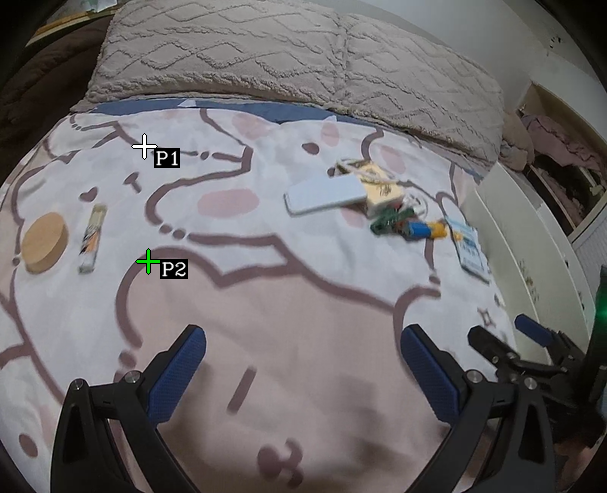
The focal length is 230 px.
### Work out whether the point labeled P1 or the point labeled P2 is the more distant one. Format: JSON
{"estimate": "point labeled P1"}

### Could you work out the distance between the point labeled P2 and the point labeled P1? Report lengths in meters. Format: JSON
{"estimate_m": 0.189}

